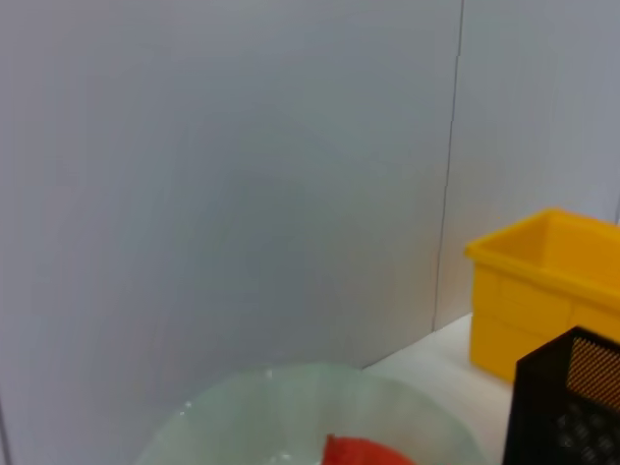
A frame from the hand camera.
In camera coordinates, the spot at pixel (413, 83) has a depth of 50.7 cm.
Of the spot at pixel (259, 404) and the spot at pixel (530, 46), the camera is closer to the spot at pixel (259, 404).
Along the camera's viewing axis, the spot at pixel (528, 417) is 38.9 cm out.
